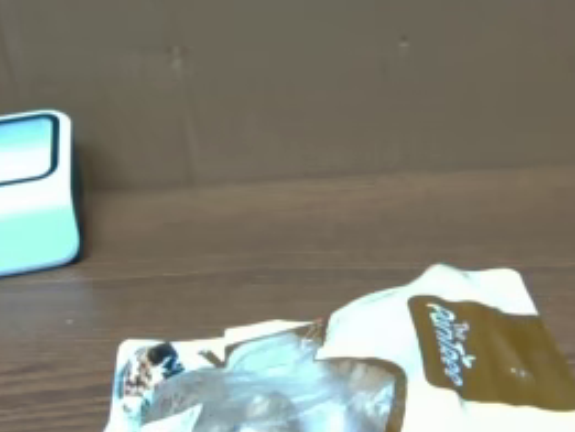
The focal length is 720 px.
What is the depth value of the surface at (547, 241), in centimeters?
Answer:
Approximately 49.7 cm.
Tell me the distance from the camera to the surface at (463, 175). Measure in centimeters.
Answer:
Approximately 60.9 cm.
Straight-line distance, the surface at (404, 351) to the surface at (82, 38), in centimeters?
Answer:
Approximately 43.3 cm.
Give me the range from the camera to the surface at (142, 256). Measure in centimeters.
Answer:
Approximately 54.2 cm.
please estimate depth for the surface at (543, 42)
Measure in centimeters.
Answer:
Approximately 56.3 cm.
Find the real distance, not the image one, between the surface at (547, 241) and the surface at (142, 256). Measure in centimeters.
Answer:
Approximately 29.5 cm.
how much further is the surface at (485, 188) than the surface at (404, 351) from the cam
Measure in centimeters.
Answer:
Approximately 27.7 cm.
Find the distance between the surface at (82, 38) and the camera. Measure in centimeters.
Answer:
Approximately 60.7 cm.
